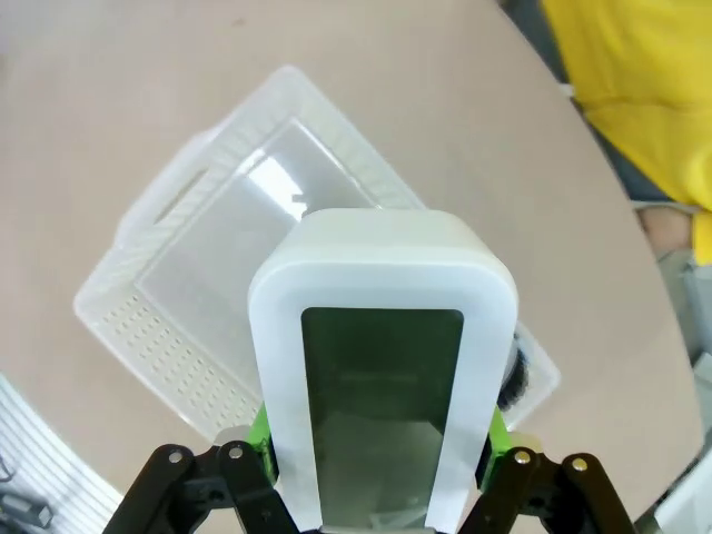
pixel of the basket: 166,323
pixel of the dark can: no dark can in view
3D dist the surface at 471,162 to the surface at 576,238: 13 cm
